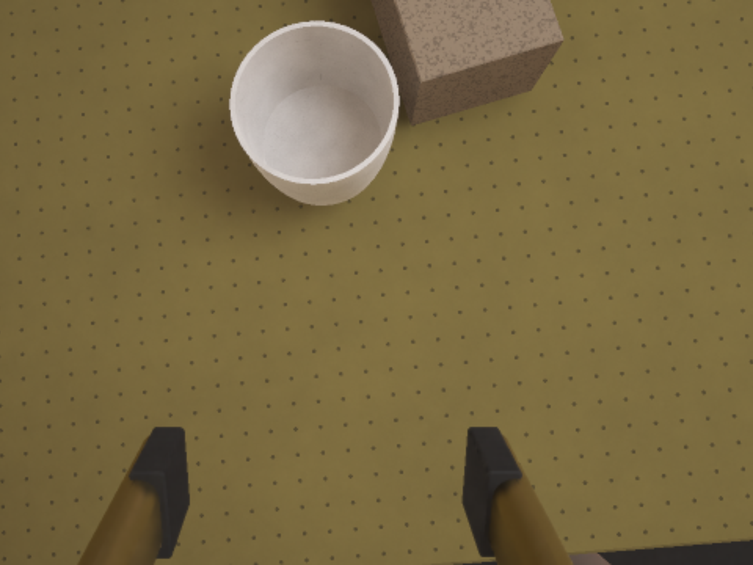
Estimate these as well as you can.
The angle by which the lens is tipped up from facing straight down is 7°.
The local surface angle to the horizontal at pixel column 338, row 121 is 0°.
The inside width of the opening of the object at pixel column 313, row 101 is 8 cm.
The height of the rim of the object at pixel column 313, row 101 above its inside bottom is 6 cm.
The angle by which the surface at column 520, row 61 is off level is 90°.
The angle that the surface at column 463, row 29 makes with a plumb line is 90°.
